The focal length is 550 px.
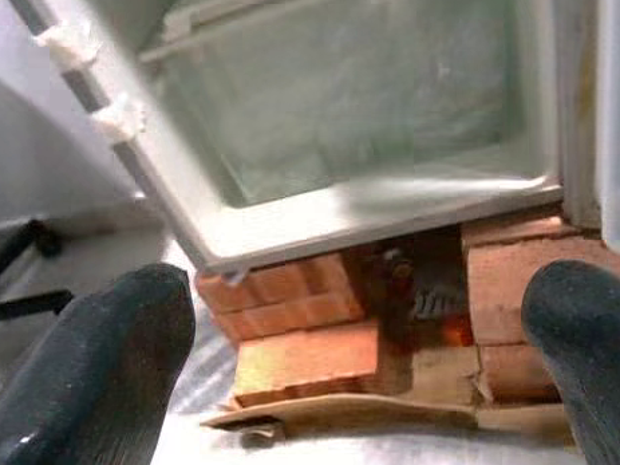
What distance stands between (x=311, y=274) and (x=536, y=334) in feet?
2.05

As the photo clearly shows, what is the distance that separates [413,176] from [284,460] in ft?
1.37

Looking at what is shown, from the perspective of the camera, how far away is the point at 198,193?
68.4 cm

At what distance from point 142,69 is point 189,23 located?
73 millimetres

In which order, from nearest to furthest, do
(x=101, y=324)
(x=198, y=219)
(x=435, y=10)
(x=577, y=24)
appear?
(x=101, y=324) < (x=577, y=24) < (x=435, y=10) < (x=198, y=219)

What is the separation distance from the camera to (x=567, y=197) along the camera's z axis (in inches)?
21.73

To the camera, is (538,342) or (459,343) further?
(459,343)

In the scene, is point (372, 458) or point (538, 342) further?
point (372, 458)

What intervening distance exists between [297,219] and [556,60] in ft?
1.15

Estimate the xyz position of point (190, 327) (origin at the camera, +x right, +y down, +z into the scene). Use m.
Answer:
(-0.022, 0.018, 0.102)

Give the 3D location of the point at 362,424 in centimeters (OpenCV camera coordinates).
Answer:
(7.1, 26.3, 72.7)

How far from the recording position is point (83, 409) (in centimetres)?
6.1

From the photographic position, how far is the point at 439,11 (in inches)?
21.87

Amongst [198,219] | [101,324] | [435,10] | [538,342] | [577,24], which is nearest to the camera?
[101,324]

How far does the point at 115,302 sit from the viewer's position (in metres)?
0.08

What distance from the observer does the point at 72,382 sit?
0.06 metres

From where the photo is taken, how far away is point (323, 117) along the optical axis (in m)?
0.65

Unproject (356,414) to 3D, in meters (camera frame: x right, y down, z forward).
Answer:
(0.063, 0.248, 0.723)

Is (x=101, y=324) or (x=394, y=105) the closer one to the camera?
(x=101, y=324)

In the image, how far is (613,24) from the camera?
32.6cm

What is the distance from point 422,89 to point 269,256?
271 millimetres

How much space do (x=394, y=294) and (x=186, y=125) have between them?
413 mm

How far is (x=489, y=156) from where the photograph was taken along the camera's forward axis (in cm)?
64.3
